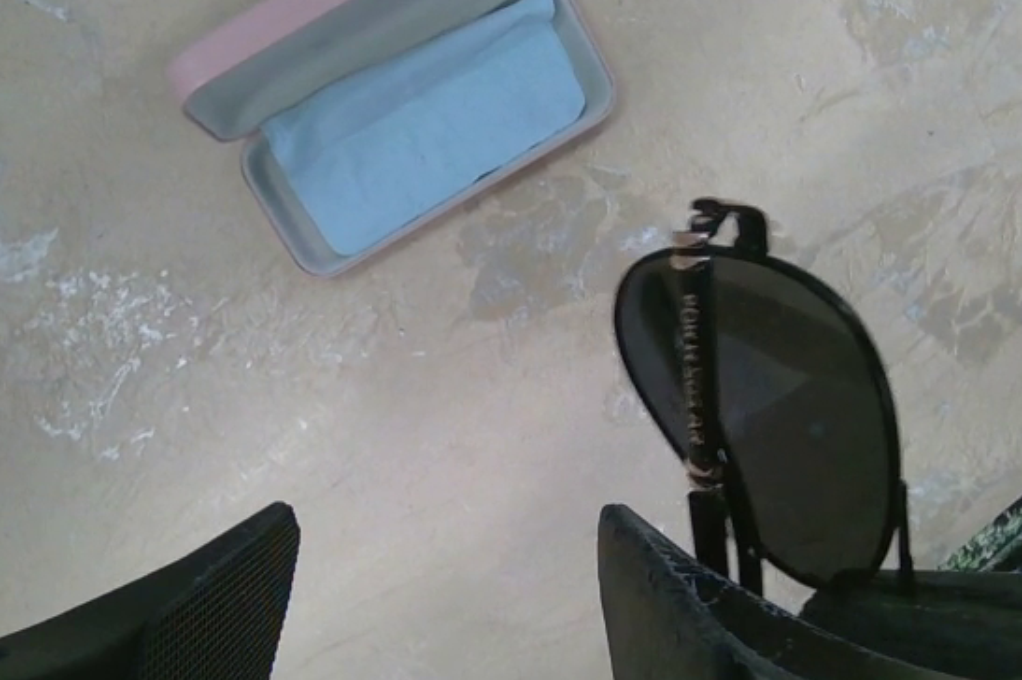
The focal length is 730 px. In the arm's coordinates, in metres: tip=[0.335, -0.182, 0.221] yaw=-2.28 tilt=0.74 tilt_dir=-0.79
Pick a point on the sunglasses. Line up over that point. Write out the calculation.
Sunglasses: pixel (796, 411)
Where the gripper would land: (432, 411)
Offset right in the picture ~ 0.054 m
Offset up in the picture ~ 0.026 m
Picture right, in the arm's axes = (cos(yaw), sin(yaw)) = (cos(-2.28), sin(-2.28)) = (-0.651, -0.759)
Picture up, in the arm's axes = (-sin(yaw), cos(yaw)) = (0.759, -0.651)
Move = offset right * picture right + offset up * picture up = 0.054 * (-0.651, -0.759) + 0.026 * (0.759, -0.651) = (-0.015, -0.058) m
Target = tip + move = (0.335, -0.182) + (-0.015, -0.058) = (0.320, -0.240) m
Length of the move = sqrt((-0.015)**2 + (-0.058)**2) = 0.060 m
Already lined up (within 0.02 m)? 0.060 >= 0.02, so no
